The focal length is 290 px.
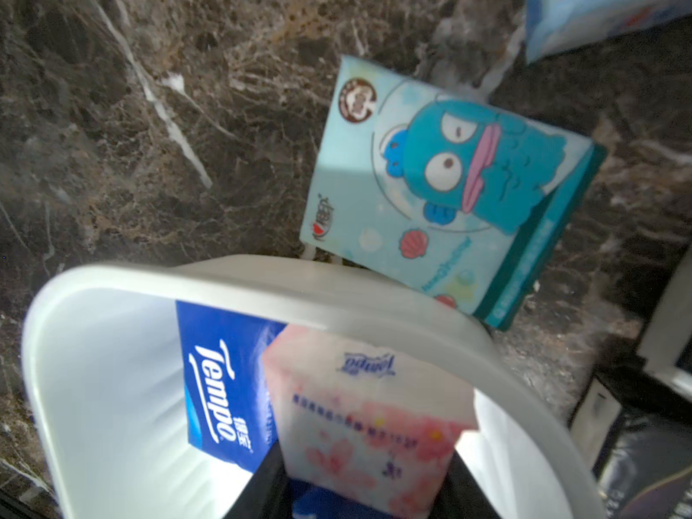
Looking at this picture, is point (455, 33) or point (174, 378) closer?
point (455, 33)

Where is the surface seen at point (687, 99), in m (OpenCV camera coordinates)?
(0.097, -0.042, 0.080)

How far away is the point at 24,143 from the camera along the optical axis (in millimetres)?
168

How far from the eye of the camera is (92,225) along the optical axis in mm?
168

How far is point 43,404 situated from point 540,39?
0.181m

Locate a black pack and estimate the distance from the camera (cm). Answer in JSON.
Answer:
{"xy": [689, 472], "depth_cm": 8.3}

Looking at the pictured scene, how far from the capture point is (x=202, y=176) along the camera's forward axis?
13.8 cm

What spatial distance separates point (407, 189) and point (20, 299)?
27.4 cm

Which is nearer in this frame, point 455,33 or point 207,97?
point 455,33

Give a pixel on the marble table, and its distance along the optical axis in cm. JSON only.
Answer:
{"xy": [104, 134], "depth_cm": 14.9}

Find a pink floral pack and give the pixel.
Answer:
[369,417]

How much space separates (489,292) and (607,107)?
6.4 centimetres

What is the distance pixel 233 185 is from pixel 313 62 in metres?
0.059

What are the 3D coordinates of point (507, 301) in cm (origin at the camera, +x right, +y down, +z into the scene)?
(4.7, 1.2, 8.3)

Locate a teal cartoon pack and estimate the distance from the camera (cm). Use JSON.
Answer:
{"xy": [441, 188], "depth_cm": 8.0}

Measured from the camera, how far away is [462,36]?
0.306 ft

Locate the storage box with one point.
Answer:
(262, 279)

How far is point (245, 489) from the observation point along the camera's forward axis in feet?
0.213

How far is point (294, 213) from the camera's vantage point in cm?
12.8

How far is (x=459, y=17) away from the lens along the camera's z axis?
9.2 cm

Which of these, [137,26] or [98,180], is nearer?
[137,26]

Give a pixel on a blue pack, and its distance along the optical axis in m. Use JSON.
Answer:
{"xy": [221, 386], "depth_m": 0.112}

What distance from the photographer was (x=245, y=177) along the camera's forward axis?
0.429 feet
